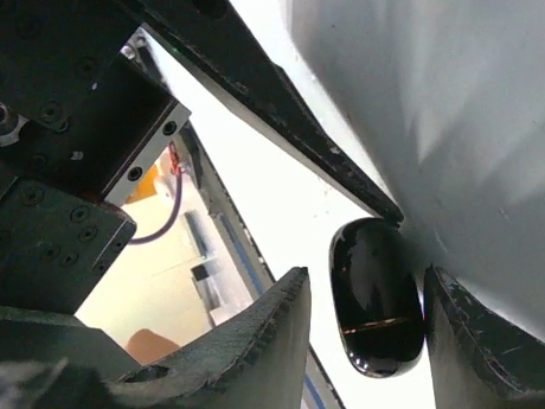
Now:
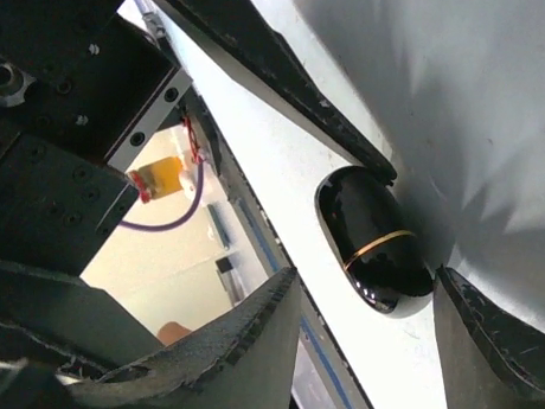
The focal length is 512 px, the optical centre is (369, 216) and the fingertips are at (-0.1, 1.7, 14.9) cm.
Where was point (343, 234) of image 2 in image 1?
[350, 288]
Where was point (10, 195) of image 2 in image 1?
[6, 240]
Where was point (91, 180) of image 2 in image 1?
[89, 219]
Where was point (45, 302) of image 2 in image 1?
[42, 352]
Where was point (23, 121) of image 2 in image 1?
[18, 163]
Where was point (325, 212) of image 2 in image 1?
[337, 266]
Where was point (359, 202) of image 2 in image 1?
[370, 256]
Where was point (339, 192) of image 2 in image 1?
[352, 247]
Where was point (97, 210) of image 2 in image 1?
[94, 248]
